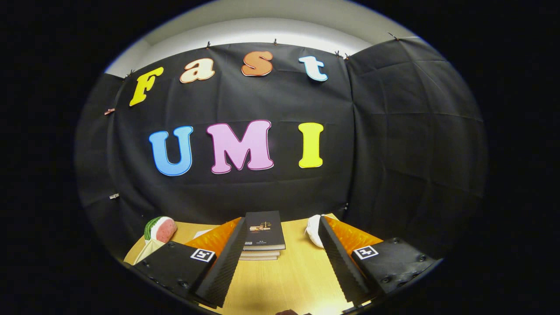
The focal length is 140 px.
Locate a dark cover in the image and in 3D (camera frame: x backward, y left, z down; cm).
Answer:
(263, 234), at (-49.2, 8.1, 31.7)

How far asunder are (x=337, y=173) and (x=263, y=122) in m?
0.660

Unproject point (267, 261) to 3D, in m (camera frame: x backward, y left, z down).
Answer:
(-0.442, 0.067, 0.454)

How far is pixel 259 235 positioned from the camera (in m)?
0.485

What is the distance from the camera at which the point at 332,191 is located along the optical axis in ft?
3.329

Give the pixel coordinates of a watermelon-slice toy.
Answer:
[160,228]

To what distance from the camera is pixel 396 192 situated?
0.693m

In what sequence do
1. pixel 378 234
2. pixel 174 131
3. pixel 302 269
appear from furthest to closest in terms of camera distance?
pixel 378 234, pixel 174 131, pixel 302 269

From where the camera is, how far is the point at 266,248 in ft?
1.417

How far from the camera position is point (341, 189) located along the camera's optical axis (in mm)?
1038

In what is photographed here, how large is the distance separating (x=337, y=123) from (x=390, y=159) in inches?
18.48

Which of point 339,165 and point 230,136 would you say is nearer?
point 230,136

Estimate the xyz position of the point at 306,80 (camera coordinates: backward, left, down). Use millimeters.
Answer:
(-843, -158, -664)

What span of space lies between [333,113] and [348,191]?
0.708 meters

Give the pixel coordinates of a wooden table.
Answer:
(288, 280)

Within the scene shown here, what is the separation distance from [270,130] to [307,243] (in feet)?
2.372

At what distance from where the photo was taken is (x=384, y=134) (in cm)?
76.5

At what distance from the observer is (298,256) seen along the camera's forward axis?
0.467 meters

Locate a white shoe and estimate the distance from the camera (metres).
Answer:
(313, 231), 0.522 metres

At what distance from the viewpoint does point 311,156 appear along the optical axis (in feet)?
3.036

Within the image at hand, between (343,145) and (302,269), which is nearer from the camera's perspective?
(302,269)
